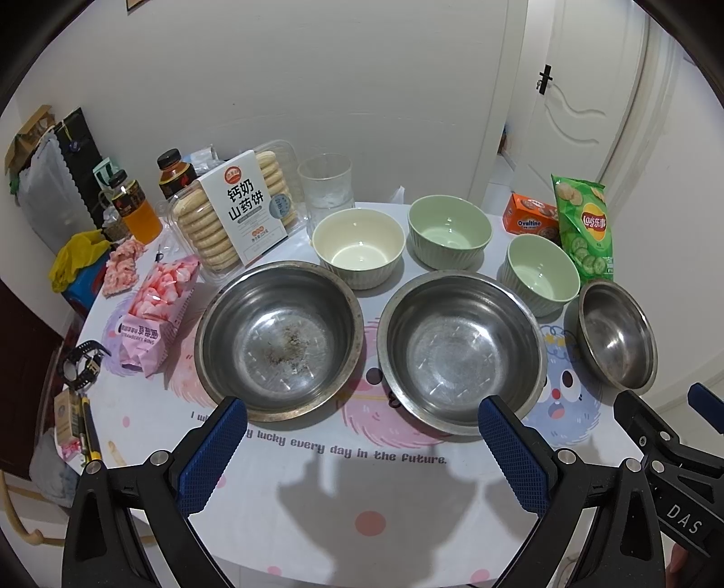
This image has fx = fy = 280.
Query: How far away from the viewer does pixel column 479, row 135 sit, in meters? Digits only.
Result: 0.773
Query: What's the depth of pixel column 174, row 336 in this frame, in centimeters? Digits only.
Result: 30.9
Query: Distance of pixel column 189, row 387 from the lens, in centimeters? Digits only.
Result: 29.1
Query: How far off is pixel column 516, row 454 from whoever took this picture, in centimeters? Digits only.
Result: 7.5
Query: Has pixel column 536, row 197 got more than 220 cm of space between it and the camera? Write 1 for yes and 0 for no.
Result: 0
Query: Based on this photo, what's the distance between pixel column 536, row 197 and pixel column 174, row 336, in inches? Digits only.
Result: 77.3
